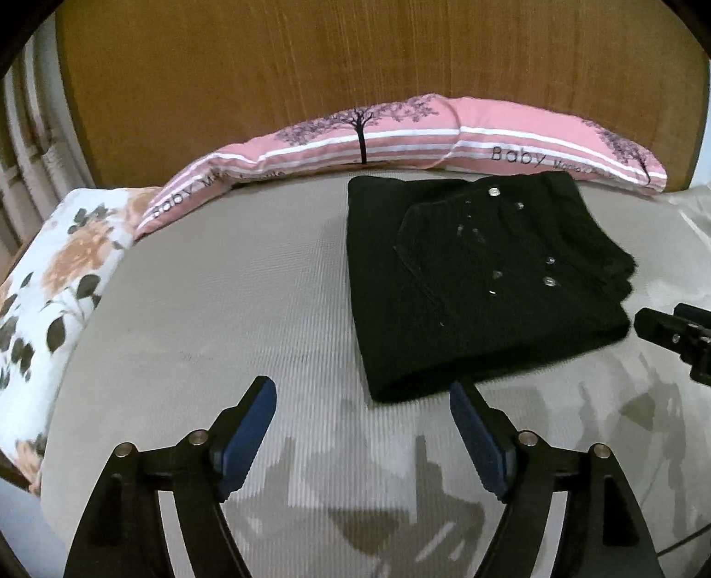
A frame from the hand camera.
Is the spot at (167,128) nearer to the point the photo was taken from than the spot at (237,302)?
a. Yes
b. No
b
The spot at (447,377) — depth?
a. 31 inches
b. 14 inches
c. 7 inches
c
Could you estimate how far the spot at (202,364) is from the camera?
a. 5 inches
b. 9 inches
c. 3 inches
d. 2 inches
b
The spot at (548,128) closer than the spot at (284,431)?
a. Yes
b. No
b
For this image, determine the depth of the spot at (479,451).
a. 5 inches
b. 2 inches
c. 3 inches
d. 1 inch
c
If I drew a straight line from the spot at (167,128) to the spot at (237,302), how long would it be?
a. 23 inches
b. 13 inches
a
